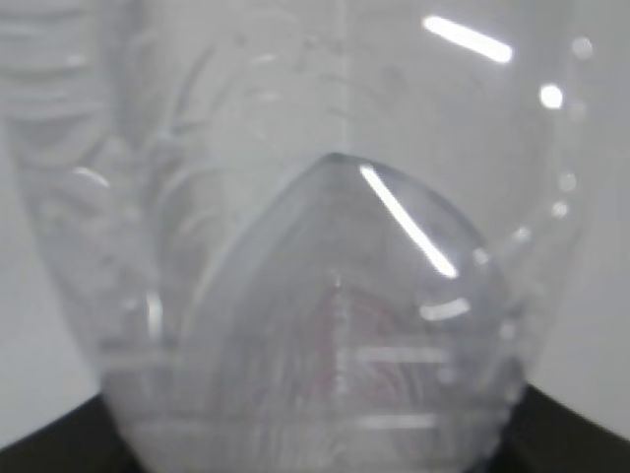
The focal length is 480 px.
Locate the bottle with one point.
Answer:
[326, 276]

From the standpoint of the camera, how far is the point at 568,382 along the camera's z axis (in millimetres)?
310

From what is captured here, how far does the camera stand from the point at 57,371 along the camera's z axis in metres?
0.307

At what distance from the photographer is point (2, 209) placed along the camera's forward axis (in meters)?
0.262

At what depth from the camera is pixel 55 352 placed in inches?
11.99

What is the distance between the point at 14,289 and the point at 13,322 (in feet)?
0.063

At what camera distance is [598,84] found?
13.73 inches

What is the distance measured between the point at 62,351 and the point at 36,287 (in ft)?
0.167

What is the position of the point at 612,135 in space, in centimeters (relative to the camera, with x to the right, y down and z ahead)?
(20.9, -5.9, 34.5)

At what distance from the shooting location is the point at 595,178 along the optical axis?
342 millimetres

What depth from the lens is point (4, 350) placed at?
268 millimetres

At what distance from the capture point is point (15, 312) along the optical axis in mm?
272

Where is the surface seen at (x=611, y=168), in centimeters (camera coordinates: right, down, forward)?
(20.5, -3.5, 34.0)
